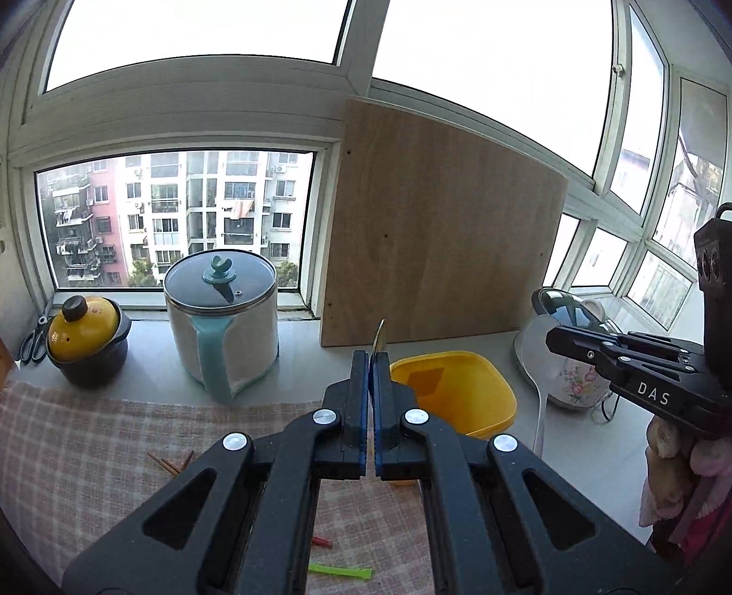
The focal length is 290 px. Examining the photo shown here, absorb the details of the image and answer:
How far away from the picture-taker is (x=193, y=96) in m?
0.28

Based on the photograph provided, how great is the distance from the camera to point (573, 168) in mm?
644

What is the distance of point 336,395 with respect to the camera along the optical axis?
9.5 cm

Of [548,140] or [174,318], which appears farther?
[548,140]

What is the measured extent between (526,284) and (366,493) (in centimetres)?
57.1

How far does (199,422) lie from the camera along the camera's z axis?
12.31 inches

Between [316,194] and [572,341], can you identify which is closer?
[572,341]

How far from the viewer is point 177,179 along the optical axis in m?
0.39

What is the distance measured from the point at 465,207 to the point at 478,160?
0.09 meters

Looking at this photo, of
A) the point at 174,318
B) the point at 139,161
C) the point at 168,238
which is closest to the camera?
the point at 174,318

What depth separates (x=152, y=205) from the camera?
15.66 inches

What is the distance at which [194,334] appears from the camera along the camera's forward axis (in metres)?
0.30

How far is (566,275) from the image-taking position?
2.849 ft

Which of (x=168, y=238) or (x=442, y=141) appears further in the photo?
(x=168, y=238)

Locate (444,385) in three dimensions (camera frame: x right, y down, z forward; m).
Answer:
(0.103, 0.116, 0.355)

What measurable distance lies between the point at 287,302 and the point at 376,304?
0.623 ft

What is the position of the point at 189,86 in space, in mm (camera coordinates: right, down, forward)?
(-257, -301, 268)

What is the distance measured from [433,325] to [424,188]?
0.889 ft

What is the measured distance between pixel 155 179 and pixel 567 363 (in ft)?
2.62

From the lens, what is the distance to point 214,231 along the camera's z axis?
0.47 m

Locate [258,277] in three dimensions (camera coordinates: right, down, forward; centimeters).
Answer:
(-14.8, -2.8, 37.6)

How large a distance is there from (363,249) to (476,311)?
0.30m

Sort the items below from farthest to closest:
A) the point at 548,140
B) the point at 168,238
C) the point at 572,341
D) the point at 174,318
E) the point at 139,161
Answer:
the point at 548,140 → the point at 168,238 → the point at 139,161 → the point at 174,318 → the point at 572,341
